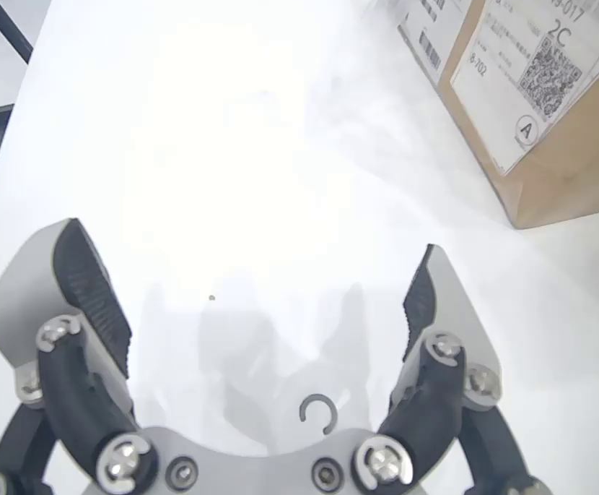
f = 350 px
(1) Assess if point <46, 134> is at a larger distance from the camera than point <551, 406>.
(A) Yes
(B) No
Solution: A
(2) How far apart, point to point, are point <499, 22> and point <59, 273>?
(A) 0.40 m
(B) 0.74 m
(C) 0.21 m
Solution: C
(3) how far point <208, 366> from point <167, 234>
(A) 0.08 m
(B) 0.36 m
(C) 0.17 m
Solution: A
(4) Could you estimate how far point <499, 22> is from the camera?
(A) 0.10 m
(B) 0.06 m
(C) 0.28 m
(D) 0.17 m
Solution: D
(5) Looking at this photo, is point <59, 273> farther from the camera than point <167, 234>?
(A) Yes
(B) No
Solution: B
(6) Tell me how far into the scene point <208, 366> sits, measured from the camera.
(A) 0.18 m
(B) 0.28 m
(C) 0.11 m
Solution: A
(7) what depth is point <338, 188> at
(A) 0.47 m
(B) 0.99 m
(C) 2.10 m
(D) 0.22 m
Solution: D
